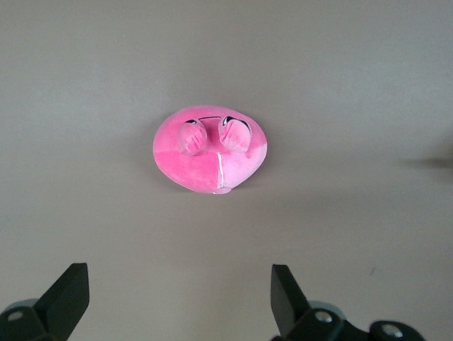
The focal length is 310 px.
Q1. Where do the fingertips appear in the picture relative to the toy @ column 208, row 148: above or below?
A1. In the picture, the fingertips are below the toy @ column 208, row 148.

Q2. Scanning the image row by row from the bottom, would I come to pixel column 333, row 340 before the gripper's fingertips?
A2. Yes.

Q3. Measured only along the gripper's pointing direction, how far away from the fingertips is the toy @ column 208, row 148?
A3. Around 30.1 centimeters forward.

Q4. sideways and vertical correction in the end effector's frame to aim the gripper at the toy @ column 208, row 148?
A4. Move the gripper 2.3 centimeters right and 6.2 centimeters up.

